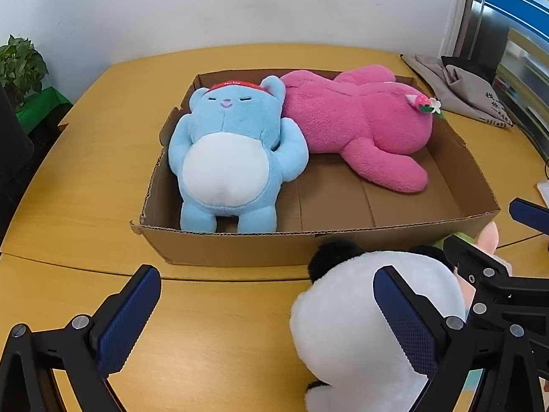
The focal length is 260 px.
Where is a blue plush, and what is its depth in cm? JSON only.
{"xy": [232, 153], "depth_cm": 26.9}
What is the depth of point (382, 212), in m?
0.333
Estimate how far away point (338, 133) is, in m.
0.344
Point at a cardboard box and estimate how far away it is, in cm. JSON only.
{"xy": [328, 204], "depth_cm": 34.5}
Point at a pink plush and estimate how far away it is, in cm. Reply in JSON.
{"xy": [360, 114], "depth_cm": 34.5}
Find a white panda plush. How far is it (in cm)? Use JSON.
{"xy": [367, 386], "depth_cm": 13.7}
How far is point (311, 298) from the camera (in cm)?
19.8
